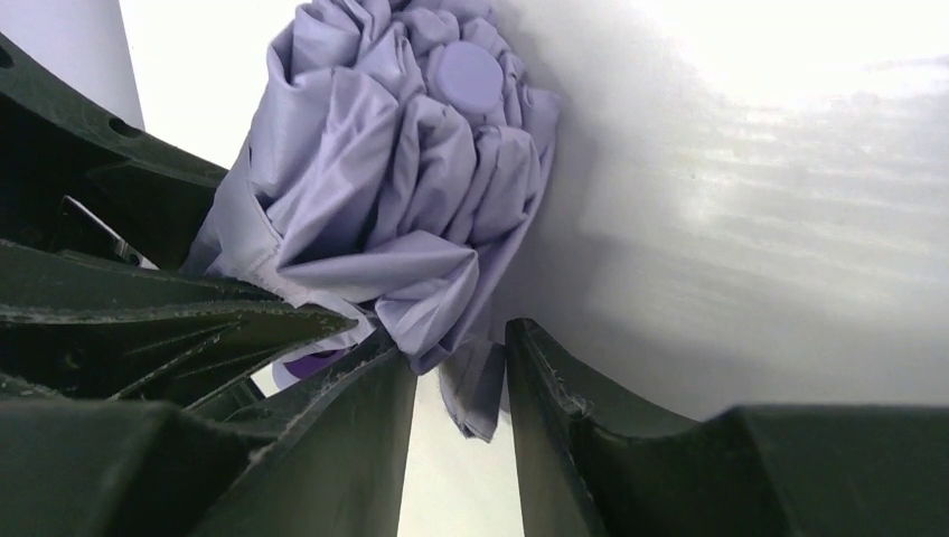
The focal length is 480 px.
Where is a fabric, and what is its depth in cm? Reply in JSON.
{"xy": [381, 192], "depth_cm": 10.4}
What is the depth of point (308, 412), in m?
0.074
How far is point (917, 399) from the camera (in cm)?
8.3
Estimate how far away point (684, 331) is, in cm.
11.2
